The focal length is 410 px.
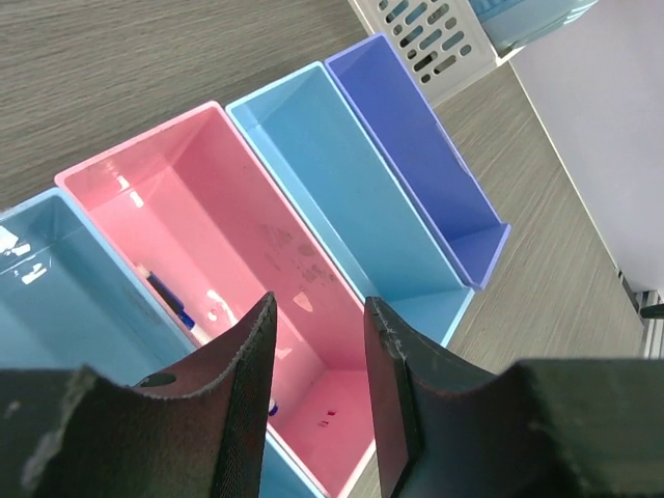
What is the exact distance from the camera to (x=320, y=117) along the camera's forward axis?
9.59 inches

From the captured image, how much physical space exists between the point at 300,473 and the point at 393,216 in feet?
0.503

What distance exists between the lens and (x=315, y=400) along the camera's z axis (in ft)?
0.786

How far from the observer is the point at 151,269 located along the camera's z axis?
213mm

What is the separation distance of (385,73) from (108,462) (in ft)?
0.952

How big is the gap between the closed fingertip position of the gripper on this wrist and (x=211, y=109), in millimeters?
99

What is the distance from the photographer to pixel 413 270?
273 millimetres

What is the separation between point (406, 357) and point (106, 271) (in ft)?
0.406

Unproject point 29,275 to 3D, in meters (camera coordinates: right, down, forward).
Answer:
(-0.136, 0.011, 0.181)

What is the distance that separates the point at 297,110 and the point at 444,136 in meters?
0.107

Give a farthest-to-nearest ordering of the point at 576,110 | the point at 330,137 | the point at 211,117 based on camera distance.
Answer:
1. the point at 576,110
2. the point at 330,137
3. the point at 211,117

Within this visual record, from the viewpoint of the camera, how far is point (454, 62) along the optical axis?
344 mm

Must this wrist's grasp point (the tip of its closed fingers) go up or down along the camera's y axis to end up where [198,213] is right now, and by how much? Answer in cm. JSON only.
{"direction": "up", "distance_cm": 4.0}

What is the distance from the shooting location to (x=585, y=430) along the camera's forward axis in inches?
1.26

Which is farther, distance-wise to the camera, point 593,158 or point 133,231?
point 593,158

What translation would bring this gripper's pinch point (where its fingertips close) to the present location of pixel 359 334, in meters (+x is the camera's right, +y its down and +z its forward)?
(0.017, 0.026, 0.067)

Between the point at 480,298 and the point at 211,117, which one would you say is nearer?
the point at 211,117

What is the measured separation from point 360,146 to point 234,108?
0.082 meters

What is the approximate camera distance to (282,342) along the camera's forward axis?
249mm

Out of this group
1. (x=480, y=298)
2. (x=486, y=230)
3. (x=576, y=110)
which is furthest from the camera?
(x=576, y=110)

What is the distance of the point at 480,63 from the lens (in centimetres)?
33.1

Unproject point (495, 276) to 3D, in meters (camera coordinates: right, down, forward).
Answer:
(0.164, 0.025, 0.410)

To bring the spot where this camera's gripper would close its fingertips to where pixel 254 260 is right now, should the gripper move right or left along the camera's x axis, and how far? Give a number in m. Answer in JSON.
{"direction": "left", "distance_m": 0.042}

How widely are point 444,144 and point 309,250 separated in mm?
149

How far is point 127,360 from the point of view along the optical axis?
198 millimetres

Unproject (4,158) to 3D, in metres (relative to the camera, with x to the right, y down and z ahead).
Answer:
(-0.153, -0.043, 0.188)

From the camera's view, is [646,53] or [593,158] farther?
[593,158]
